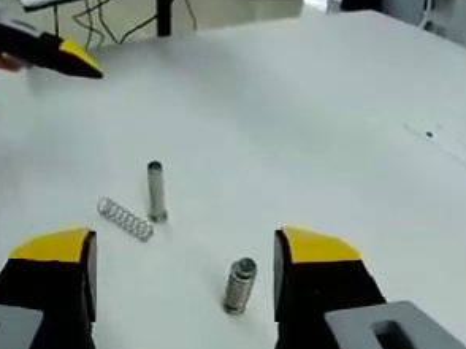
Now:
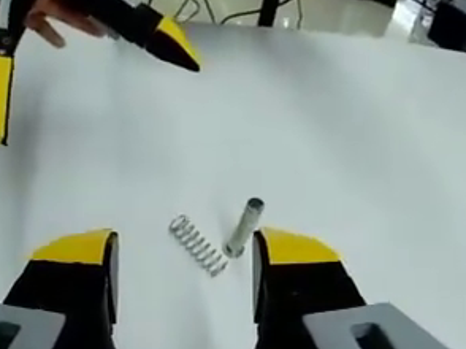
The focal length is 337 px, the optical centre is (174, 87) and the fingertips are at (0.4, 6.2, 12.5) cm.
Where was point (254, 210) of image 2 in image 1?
[156, 172]
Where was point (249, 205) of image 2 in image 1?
[150, 169]
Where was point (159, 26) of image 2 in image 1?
[61, 47]
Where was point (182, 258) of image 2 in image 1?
[116, 234]
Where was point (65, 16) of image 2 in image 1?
out of view
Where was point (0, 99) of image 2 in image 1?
out of view
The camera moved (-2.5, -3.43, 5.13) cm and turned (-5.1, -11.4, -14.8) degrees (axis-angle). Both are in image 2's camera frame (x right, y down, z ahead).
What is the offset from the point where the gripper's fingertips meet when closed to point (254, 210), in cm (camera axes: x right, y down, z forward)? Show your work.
Match in image 1: (156, 172)
Lens distortion: too large to triangulate
Depth by eye ≈ 19.2 cm
Right of the camera ≈ 4.9 cm
Down from the camera ≈ 7.5 cm
Offset = (right, down, depth) − fingertips = (4.9, 7.5, 19.2) − (0.4, 6.2, 12.5) = (4.5, 1.3, 6.7) cm
Between the fingers? no
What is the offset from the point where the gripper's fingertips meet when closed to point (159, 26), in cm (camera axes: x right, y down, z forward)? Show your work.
Match in image 1: (61, 47)
Lens distortion: too large to triangulate
Depth by eye ≈ 25.2 cm
Right of the camera = (x − centre x) × depth / focal length = (159 − 174) × 25.2 / 337 = -1.1 cm
Down from the camera = (y − centre y) × depth / focal length = (26 − 87) × 25.2 / 337 = -4.6 cm
Offset = (right, down, depth) − fingertips = (-1.1, -4.6, 25.2) − (0.4, 6.2, 12.5) = (-1.5, -10.8, 12.7) cm
Between the fingers? no
